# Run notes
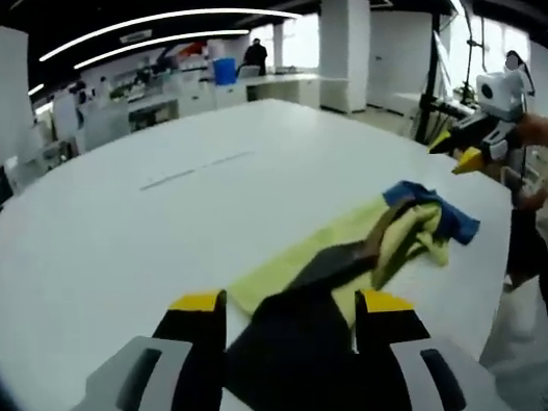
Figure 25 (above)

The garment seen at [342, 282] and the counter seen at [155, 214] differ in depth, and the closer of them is the garment.
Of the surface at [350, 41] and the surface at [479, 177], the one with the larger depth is the surface at [350, 41].
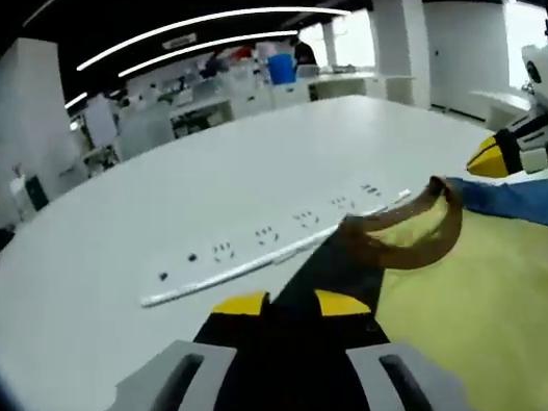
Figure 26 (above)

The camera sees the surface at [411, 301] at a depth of 11.4 cm.
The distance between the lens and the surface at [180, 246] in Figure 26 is 21.2 cm.
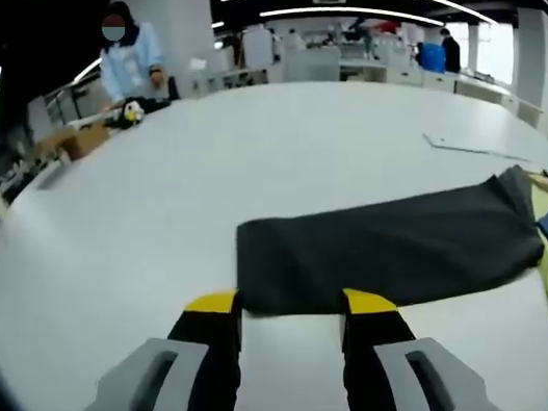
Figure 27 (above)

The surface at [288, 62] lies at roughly 148.2 cm from the camera.
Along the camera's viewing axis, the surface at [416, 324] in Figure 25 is 6.8 cm out.
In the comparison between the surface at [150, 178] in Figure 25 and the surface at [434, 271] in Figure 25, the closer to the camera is the surface at [434, 271] in Figure 25.
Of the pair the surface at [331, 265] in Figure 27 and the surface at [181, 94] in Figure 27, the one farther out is the surface at [181, 94] in Figure 27.
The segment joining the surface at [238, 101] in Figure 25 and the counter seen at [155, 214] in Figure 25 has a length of 229.9 cm.
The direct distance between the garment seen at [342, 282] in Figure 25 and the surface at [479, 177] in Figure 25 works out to 53.6 cm.
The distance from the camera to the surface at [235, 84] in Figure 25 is 225.0 cm.
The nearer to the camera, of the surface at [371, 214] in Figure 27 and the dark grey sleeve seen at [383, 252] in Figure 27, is the dark grey sleeve seen at [383, 252] in Figure 27.
